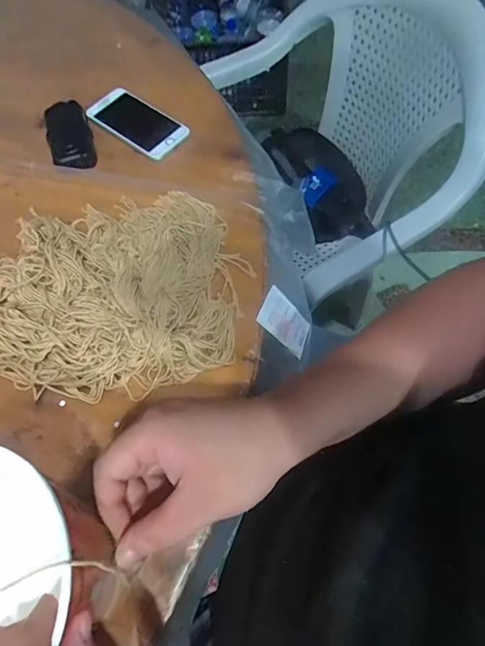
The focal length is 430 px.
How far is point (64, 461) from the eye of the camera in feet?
1.23

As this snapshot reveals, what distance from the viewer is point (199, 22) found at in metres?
1.37

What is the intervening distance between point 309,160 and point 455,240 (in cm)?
70.2

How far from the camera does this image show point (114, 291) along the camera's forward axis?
400 millimetres

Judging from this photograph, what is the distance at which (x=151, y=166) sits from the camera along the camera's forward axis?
1.673ft

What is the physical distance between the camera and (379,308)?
1296mm

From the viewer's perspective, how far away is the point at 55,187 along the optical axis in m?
0.50

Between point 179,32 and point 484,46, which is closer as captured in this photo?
point 484,46

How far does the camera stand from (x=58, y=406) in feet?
1.31

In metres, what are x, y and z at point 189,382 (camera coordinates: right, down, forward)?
(-0.050, 0.056, 0.401)

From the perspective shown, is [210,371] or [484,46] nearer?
[210,371]

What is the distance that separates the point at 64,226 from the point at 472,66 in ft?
2.20

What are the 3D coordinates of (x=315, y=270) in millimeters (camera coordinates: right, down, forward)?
(108, -78, 638)

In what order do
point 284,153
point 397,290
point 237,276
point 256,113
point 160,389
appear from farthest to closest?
point 256,113
point 397,290
point 284,153
point 237,276
point 160,389

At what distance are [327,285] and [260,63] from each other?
2.053 ft

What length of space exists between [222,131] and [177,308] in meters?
0.26

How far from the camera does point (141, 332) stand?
0.39 metres

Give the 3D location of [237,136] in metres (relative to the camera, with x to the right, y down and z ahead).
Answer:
(-0.007, -0.227, 0.521)

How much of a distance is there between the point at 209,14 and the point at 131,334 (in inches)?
54.07

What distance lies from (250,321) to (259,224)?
4.64 inches

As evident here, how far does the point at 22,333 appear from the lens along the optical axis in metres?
0.40

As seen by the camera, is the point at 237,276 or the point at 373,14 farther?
the point at 373,14

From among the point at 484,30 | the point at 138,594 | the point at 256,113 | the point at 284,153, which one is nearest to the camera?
the point at 138,594
